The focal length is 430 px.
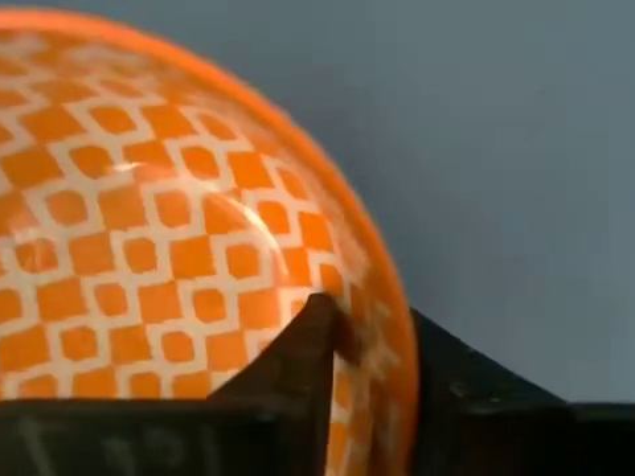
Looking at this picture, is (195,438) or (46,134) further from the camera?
(46,134)

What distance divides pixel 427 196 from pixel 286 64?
4.9 centimetres

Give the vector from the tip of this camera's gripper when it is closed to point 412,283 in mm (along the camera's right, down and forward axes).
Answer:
(15, -6, 10)

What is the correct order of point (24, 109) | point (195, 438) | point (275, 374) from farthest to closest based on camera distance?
point (24, 109) → point (275, 374) → point (195, 438)

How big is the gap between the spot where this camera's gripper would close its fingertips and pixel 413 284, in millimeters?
20

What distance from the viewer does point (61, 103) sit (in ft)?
0.31

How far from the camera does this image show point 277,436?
37 mm

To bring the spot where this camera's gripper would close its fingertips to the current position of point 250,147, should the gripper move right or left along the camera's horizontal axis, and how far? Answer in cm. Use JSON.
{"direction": "left", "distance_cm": 2.7}

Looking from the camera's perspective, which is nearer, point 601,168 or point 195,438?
point 195,438

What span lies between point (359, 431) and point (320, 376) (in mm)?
35

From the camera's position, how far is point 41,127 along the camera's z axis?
100 millimetres

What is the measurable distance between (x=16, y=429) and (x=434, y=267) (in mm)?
101

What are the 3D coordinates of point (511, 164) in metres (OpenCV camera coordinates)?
(0.049, -0.019, 0.109)

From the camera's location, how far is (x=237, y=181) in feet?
0.36

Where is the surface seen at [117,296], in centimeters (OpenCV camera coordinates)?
(-5.6, 1.7, 12.0)

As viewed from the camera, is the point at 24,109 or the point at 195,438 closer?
the point at 195,438

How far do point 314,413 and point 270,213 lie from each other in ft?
0.20

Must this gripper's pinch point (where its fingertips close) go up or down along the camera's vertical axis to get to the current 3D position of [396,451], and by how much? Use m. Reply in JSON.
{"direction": "down", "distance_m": 0.021}

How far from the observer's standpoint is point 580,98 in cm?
10.4

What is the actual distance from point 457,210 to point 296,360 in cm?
6.5

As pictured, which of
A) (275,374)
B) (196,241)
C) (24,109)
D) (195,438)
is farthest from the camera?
(196,241)

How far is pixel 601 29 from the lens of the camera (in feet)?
0.33

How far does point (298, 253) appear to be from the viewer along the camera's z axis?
112mm

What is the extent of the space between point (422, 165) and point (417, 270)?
28mm

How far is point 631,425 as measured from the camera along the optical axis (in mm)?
34

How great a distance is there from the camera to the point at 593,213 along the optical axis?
0.11m

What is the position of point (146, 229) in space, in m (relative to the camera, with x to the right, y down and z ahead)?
(-0.047, -0.002, 0.117)
